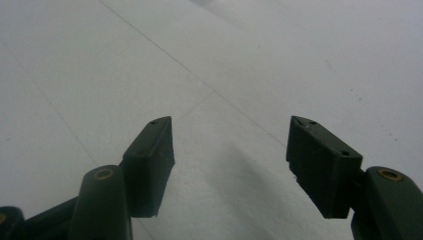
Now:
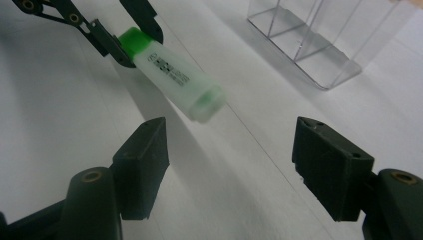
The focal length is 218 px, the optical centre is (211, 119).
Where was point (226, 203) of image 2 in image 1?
[128, 93]
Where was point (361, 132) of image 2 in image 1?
[249, 21]
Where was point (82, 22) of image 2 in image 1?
moved
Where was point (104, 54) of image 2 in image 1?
moved
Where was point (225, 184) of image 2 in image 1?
[127, 80]
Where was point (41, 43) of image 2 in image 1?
out of view
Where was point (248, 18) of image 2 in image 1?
out of view
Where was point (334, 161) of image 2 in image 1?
on the gripper
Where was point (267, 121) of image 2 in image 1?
[165, 28]
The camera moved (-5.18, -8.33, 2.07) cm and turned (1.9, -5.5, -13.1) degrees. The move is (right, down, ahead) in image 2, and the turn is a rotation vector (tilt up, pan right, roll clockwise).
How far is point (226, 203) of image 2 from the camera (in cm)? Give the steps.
Match in image 1: (128, 93)
Lens distortion: small
With the camera's turn undone = (128, 93) rotated by (-1.9, 5.5, 13.1) degrees = (158, 86)
Parallax in y = 86 − 203 = -117 px
Pixels from centre = 86 − 119 = -33 px
Depth = (focal length × move down − pixels from centre × move ahead) ÷ parallax = (218 × (-8.33) − (-33) × 2.07) ÷ (-117) = (-1815.94 − (-68.31)) ÷ (-117) = -1747.63 ÷ (-117) = 14.9 cm
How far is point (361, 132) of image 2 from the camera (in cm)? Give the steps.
Match in image 1: (249, 21)
Lens distortion: small
With the camera's turn undone = (249, 21) rotated by (-1.9, 5.5, 13.1) degrees = (291, 41)
Parallax in y = 41 − 132 = -91 px
Pixels from centre = 41 − 119 = -78 px
Depth = (focal length × move down − pixels from centre × move ahead) ÷ parallax = (218 × (-8.33) − (-78) × 2.07) ÷ (-91) = (-1815.94 − (-161.46)) ÷ (-91) = -1654.48 ÷ (-91) = 18.2 cm
